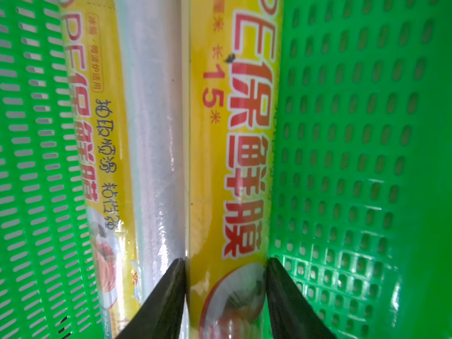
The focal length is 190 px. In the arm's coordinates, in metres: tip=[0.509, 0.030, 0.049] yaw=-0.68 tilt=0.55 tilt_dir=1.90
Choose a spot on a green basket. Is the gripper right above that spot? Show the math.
Green basket: pixel (382, 228)
Spot straight below the gripper: (223, 269)
Offset right in the picture ~ 0.065 m
Offset up in the picture ~ 0.024 m
Picture right, in the arm's axes = (cos(yaw), sin(yaw)) = (cos(-0.68), sin(-0.68)) = (0.778, -0.629)
Picture up, in the arm's axes = (-sin(yaw), cos(yaw)) = (0.629, 0.778)
Move = offset right * picture right + offset up * picture up = 0.065 * (0.778, -0.629) + 0.024 * (0.629, 0.778) = (0.066, -0.022) m
Goal = tip + move = (0.509, 0.030) + (0.066, -0.022) = (0.575, 0.008) m
Length of the move = sqrt(0.066**2 + (-0.022)**2) = 0.070 m
Lined up (within 0.02 m)? 0.070 >= 0.02, so no
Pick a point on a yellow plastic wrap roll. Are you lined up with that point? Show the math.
Yellow plastic wrap roll: pixel (233, 30)
Spot straight below the gripper: (223, 269)
Offset right in the picture ~ 0.011 m
Offset up in the picture ~ 0.094 m
Picture right, in the arm's axes = (cos(yaw), sin(yaw)) = (cos(-0.68), sin(-0.68)) = (0.778, -0.629)
Picture up, in the arm's axes = (-sin(yaw), cos(yaw)) = (0.629, 0.778)
Move = offset right * picture right + offset up * picture up = 0.011 * (0.778, -0.629) + 0.094 * (0.629, 0.778) = (0.068, 0.066) m
Goal = tip + move = (0.509, 0.030) + (0.068, 0.066) = (0.577, 0.096) m
Length of the move = sqrt(0.068**2 + 0.066**2) = 0.095 m
Lined up (within 0.02 m)? 0.095 >= 0.02, so no
